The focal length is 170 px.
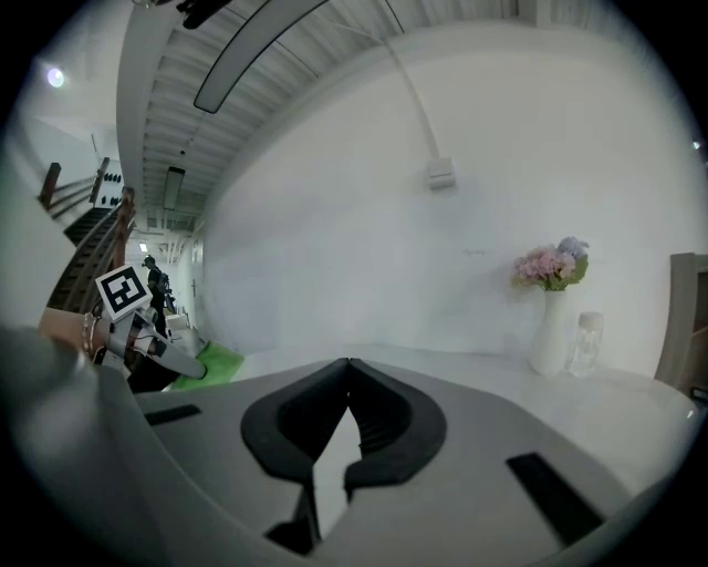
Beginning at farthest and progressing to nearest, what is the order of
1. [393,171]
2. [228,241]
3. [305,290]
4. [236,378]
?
[228,241]
[305,290]
[393,171]
[236,378]

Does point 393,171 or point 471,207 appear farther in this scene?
point 393,171

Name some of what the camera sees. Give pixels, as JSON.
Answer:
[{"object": "small clear bottle", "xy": [586, 338]}]

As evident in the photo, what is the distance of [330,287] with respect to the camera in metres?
0.719

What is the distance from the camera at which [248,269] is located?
114.4 cm

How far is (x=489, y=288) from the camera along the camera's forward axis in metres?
0.411

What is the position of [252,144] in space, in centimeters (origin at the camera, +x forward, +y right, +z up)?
(124.4, -97.5, 132.6)

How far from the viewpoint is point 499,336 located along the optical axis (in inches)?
15.33

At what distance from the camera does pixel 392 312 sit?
1.883 ft

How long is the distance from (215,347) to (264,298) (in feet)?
2.937

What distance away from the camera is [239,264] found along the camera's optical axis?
48.71 inches

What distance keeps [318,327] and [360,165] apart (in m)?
0.748

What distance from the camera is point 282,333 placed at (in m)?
0.919

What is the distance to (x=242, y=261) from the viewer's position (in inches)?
47.30

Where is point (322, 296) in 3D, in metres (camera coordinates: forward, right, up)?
(0.746, -0.131, -0.081)

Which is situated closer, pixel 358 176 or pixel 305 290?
pixel 358 176

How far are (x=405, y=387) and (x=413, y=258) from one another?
51.2 centimetres

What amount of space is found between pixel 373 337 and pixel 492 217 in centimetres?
57.3
